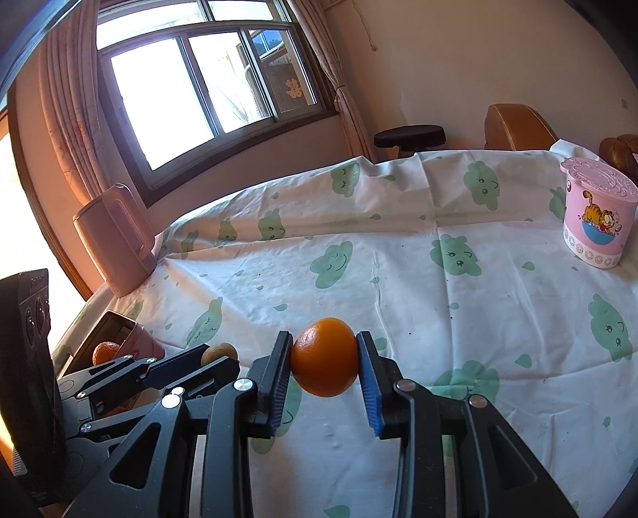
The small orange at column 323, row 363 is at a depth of 100 millimetres.
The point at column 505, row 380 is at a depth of 105 millimetres.
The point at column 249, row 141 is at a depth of 1347 millimetres.
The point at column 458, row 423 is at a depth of 60 millimetres.
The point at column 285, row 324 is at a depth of 206 millimetres.
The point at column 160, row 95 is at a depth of 879 millimetres.
